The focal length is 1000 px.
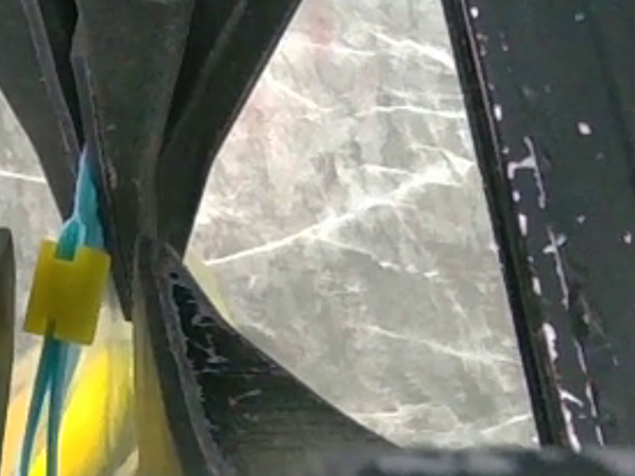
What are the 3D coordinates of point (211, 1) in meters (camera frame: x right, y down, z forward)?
(-0.016, -0.036, 0.150)

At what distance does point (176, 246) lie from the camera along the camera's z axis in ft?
0.565

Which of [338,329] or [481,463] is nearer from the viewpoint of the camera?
[481,463]

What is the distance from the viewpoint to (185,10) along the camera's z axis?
0.122 meters

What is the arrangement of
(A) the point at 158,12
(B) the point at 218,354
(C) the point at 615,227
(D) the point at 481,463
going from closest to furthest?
(D) the point at 481,463 < (B) the point at 218,354 < (A) the point at 158,12 < (C) the point at 615,227

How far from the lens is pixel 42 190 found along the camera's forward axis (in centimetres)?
40.3

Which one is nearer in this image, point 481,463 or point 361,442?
point 481,463

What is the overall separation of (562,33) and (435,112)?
0.176 feet

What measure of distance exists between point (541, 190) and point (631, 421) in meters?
0.082

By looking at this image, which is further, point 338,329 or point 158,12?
point 338,329

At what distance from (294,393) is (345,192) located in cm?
29.7

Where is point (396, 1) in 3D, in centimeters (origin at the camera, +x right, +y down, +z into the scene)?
(3.0, -9.3, 39.9)

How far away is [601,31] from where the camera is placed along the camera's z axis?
1.265ft

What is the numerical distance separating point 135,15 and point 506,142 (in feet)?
0.909

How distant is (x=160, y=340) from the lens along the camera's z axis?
0.335 feet

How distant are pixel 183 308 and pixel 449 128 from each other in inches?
11.30

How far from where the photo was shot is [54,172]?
0.493 ft

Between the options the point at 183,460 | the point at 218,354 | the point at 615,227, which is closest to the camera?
the point at 183,460

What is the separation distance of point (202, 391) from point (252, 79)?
9.5 centimetres

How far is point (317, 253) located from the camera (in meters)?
0.386

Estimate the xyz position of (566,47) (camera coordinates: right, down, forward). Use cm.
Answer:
(9.0, -7.1, 38.7)

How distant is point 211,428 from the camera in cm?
8.1

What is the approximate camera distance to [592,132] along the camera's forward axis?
38.0 cm
